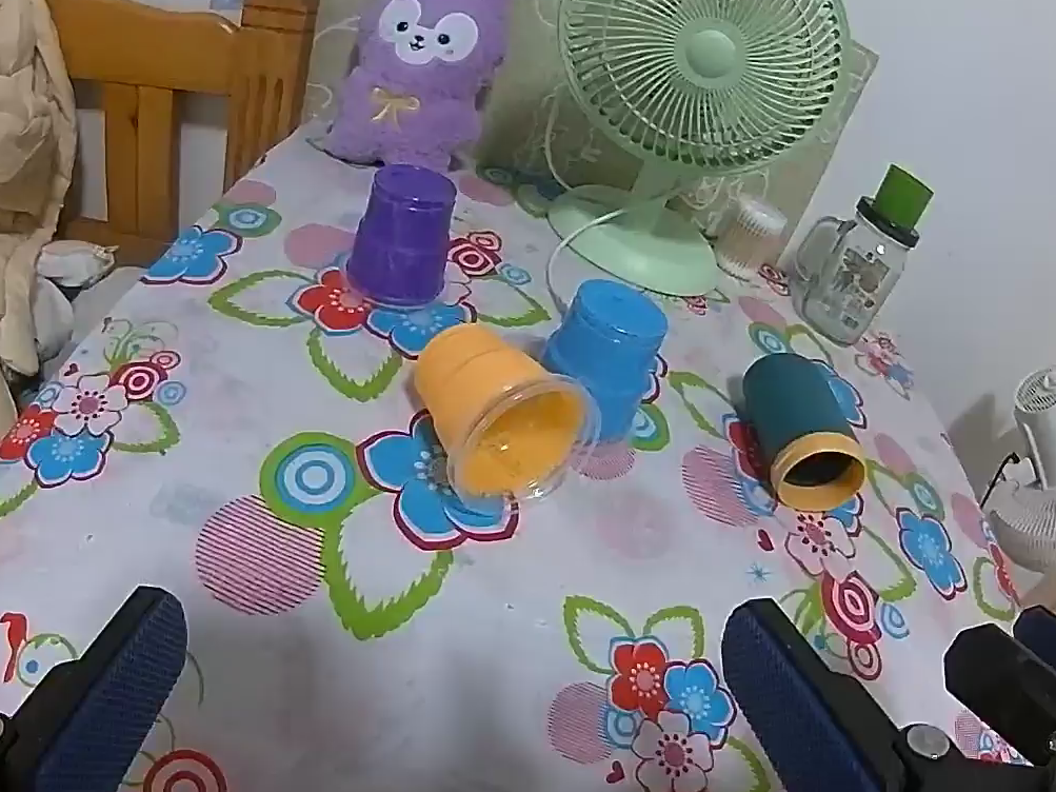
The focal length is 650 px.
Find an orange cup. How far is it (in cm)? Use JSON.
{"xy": [538, 420], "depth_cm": 31.8}
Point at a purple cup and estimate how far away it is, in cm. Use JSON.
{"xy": [398, 259], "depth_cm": 39.7}
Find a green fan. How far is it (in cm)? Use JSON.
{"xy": [702, 31], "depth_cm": 35.6}
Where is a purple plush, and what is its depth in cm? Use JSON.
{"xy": [433, 36], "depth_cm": 50.2}
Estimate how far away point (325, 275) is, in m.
0.43
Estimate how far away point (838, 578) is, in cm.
33.7
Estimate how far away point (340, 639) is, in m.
0.25
